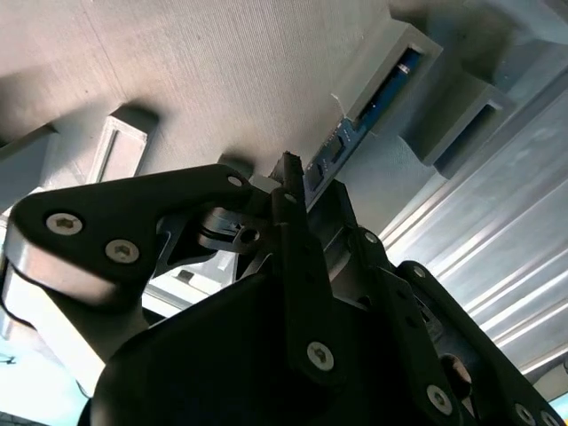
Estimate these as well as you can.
Of point (224, 85) and point (438, 240), the one sitting further away is point (438, 240).
Measured in 3D, the distance from point (306, 308) to point (224, 85) is 103 millimetres.
The camera is separated from point (20, 319) by 78 millimetres.
